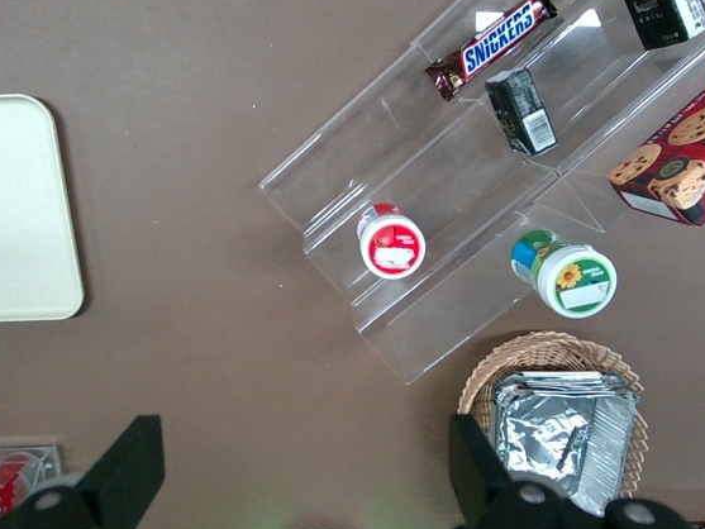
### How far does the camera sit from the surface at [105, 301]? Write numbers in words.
Sixty centimetres

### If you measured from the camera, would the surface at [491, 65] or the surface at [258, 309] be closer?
The surface at [491, 65]

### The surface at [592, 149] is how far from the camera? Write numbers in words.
Fifty-five centimetres

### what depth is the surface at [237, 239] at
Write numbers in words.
Fifty-nine centimetres

